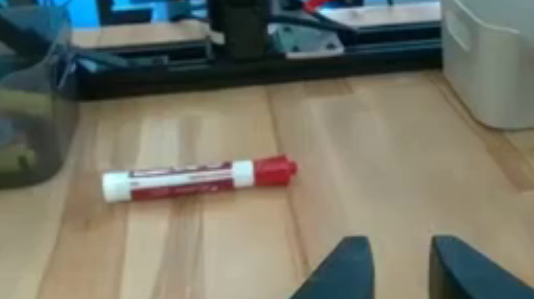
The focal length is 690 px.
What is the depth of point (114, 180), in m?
0.423
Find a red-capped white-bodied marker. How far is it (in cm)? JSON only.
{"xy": [264, 172], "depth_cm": 43.8}
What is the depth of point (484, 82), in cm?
49.5
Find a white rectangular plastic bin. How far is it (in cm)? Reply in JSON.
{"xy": [503, 76], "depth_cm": 48.3}
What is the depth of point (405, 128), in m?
0.516
